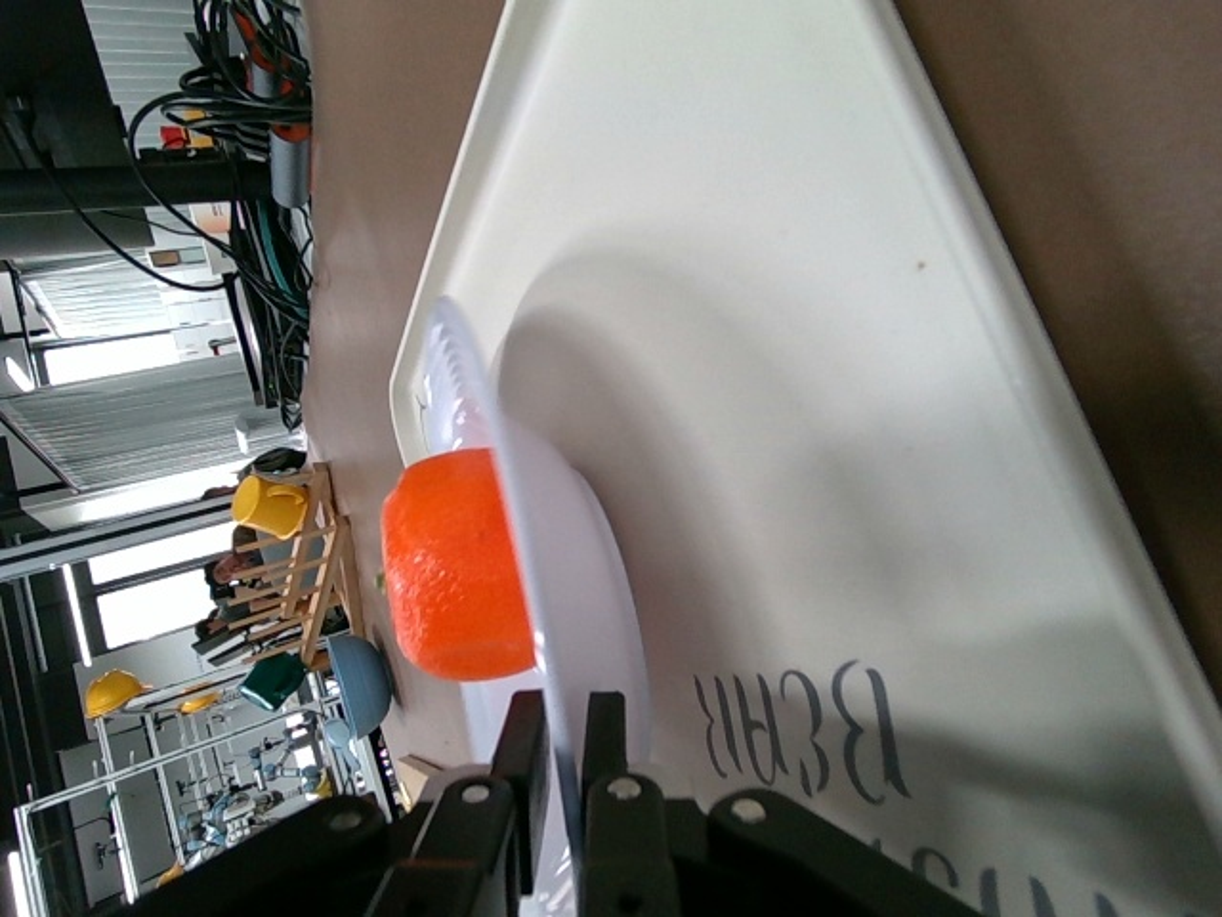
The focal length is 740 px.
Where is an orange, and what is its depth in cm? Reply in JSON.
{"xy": [461, 619], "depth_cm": 20.9}
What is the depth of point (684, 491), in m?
0.195
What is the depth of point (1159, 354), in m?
0.092
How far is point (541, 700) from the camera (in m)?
0.155
